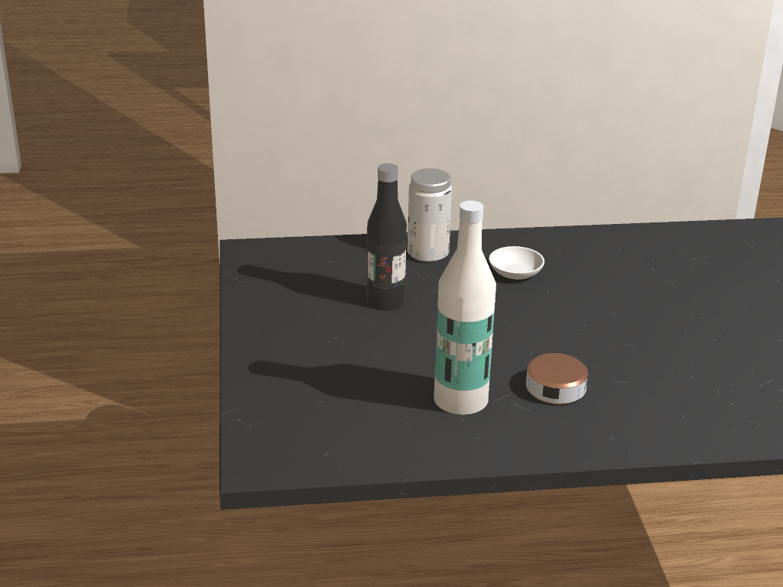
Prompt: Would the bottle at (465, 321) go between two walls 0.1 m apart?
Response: Yes

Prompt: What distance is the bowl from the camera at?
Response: Approx. 2.08 m

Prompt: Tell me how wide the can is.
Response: Approx. 0.08 m

